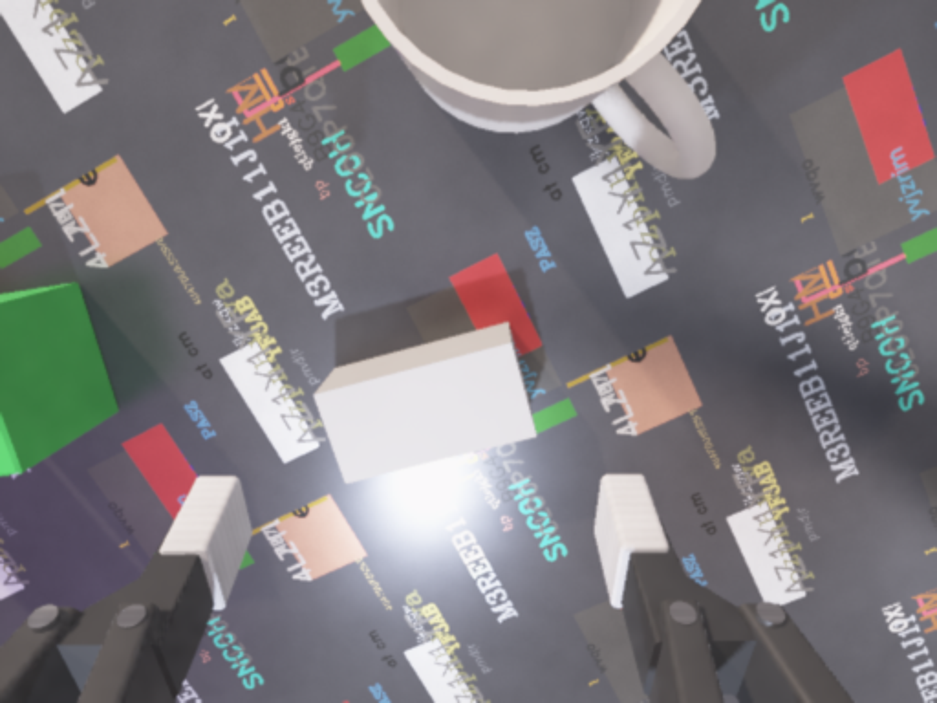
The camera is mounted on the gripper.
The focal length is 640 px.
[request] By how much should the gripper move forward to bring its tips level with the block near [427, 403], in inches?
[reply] 3.4 in.
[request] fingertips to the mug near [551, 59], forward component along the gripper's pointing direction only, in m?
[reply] 0.145 m.
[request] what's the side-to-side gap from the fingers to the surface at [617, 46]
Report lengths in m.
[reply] 0.065 m right.
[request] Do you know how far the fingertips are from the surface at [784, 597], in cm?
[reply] 22.7 cm.
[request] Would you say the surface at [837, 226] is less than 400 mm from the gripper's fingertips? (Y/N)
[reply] Y.
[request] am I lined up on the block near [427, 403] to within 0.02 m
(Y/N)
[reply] N.
